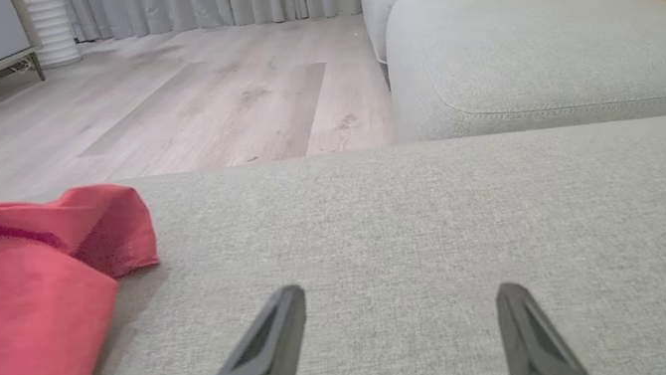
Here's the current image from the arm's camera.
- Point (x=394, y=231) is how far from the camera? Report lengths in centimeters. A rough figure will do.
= 26
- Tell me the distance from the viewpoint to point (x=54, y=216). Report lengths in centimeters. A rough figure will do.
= 23
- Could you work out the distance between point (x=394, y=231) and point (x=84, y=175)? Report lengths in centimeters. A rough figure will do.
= 144
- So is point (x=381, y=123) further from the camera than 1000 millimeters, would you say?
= Yes.
